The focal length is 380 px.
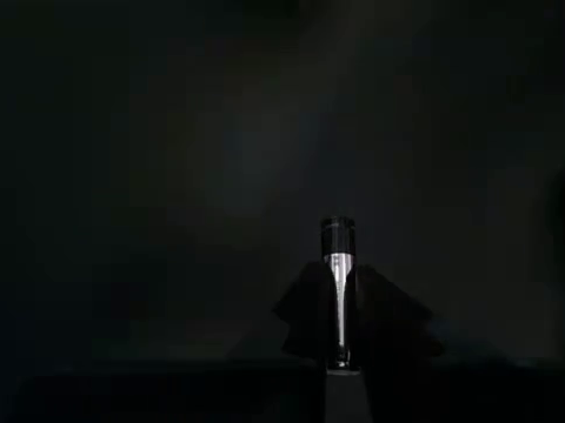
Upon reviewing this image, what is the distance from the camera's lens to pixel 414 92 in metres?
0.261

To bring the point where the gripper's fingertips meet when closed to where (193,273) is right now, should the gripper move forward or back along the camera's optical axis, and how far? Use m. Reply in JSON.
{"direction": "forward", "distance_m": 0.104}

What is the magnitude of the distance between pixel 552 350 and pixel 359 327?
26.8 cm

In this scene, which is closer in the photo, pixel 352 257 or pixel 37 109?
pixel 352 257

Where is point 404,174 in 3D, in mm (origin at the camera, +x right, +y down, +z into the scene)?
(82, -25, 253)

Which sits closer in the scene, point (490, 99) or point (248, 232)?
point (248, 232)

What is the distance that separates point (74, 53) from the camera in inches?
8.17

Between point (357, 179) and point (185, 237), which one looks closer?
point (185, 237)

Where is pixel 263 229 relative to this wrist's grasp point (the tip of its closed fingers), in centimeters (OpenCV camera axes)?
(-2.7, -0.9, 11.6)

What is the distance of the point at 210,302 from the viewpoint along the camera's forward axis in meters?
0.213

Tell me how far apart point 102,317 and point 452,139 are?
24.7 centimetres

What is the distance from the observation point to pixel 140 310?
0.668 ft

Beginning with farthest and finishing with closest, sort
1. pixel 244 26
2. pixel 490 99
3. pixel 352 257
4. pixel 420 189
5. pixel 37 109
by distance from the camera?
pixel 490 99 → pixel 420 189 → pixel 244 26 → pixel 37 109 → pixel 352 257

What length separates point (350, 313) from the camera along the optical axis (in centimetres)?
9.6

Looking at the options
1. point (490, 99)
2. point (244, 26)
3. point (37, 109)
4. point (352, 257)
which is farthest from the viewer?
point (490, 99)

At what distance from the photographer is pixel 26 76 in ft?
0.658

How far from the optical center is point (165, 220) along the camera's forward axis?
8.32 inches

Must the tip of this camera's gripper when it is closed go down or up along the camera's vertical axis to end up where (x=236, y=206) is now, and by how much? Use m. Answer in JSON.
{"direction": "up", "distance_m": 0.023}

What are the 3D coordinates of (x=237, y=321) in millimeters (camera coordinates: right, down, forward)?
(-25, 62, 216)

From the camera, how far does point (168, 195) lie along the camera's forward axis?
21.3cm

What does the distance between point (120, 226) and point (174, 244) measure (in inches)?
1.15

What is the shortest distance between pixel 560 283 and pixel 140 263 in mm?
298

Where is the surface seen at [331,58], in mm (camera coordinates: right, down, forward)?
(32, -100, 247)

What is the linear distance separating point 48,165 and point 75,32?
0.073m

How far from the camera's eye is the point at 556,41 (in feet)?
0.993

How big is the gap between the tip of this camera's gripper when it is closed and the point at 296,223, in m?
0.122

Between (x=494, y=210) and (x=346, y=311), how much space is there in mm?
224
